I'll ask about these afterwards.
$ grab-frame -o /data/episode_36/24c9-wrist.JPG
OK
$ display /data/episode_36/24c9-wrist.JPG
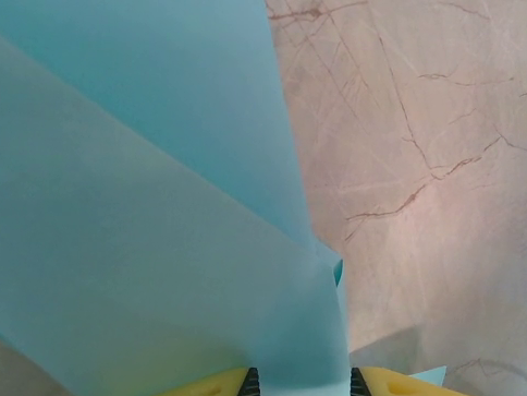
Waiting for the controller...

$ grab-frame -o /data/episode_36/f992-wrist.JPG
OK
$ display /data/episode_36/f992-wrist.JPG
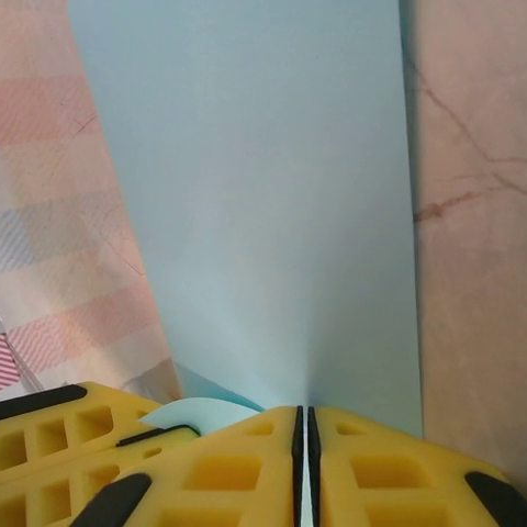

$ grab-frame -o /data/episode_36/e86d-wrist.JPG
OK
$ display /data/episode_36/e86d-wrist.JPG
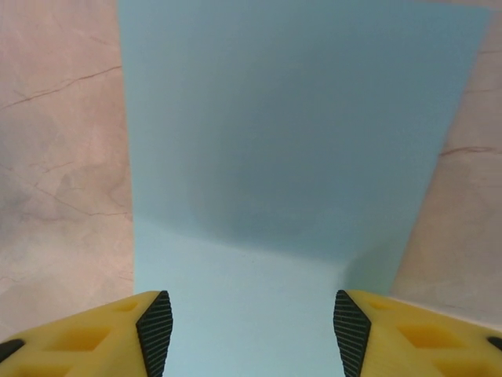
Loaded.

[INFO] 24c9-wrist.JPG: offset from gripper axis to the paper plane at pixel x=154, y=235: Left 2.5 centimetres, up 3.9 centimetres.
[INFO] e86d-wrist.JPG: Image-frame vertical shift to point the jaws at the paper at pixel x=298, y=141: Up.
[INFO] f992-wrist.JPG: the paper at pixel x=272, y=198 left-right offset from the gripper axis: Left 0.7 centimetres.
